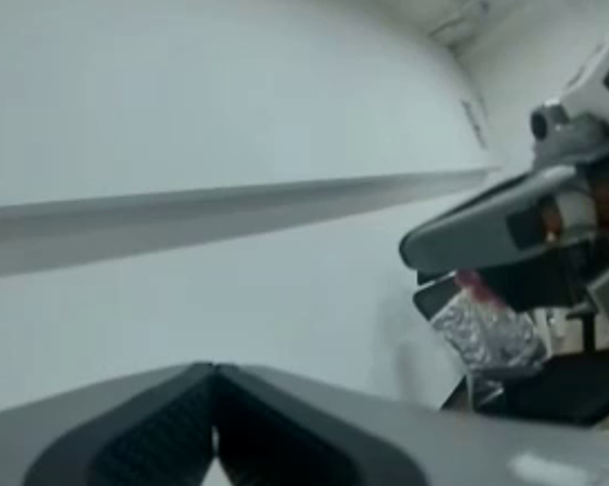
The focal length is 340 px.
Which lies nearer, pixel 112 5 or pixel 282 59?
pixel 112 5

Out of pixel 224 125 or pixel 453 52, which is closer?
pixel 224 125

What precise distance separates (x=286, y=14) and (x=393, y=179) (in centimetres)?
103.6

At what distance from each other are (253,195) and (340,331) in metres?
0.671

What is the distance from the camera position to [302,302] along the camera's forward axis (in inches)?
51.40

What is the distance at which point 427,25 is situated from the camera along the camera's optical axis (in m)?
3.194

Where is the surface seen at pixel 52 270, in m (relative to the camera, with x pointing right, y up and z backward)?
(-0.625, -0.087, -0.694)

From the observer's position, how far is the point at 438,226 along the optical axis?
0.199 m

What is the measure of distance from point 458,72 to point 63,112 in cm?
435.6

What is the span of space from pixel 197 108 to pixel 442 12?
3.317 meters

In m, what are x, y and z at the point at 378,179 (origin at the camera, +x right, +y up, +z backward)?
(0.380, 0.317, -1.742)

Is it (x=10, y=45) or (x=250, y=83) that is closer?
(x=10, y=45)

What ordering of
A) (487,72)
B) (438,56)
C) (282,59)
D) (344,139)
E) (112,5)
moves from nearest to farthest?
(112,5)
(282,59)
(344,139)
(438,56)
(487,72)

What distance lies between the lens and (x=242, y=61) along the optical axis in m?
1.153

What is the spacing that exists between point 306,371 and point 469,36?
14.347 ft

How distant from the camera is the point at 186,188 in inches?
34.20

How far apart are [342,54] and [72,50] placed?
4.799 feet

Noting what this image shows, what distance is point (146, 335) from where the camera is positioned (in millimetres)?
852

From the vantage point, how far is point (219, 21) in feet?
3.693

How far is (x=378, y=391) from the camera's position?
154.7 cm

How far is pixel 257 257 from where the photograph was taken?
1194mm

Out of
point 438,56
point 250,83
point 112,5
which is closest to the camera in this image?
point 112,5

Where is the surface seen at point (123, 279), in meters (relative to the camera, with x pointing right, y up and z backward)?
(-0.487, -0.112, -0.833)
